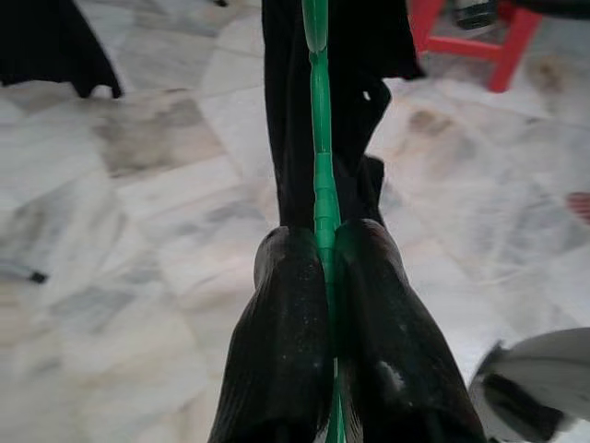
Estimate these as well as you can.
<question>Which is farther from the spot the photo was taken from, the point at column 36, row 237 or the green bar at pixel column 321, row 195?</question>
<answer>The point at column 36, row 237.</answer>
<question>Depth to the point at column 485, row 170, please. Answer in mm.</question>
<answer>1021mm.</answer>
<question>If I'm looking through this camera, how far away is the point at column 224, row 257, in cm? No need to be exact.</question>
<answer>91cm.</answer>
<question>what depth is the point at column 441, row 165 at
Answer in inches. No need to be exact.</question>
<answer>41in.</answer>
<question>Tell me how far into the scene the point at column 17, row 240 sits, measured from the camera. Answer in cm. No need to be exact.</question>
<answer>95cm.</answer>
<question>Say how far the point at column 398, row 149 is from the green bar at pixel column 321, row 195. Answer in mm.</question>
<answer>1003mm.</answer>
